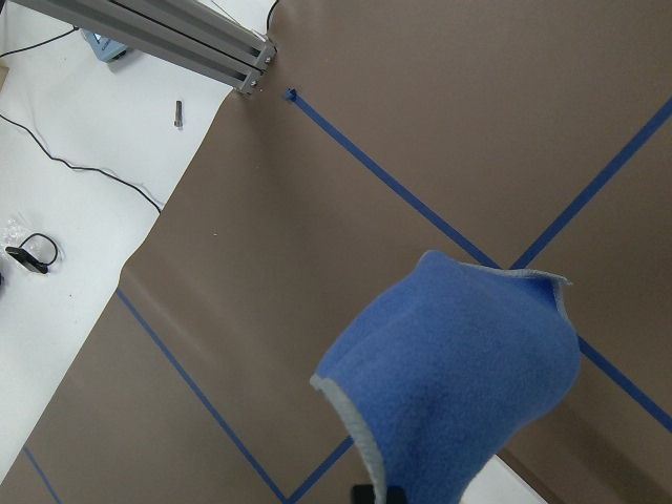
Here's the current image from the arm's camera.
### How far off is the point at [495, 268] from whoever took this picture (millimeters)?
Its depth is about 488 mm.

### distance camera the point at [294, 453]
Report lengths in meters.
That's 0.612 m.

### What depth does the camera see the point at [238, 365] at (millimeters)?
Around 643 mm.

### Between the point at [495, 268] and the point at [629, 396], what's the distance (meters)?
Just about 0.165 m.

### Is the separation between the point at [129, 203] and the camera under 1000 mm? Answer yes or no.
Yes

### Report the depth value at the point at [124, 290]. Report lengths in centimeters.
Close to 73.4 cm.

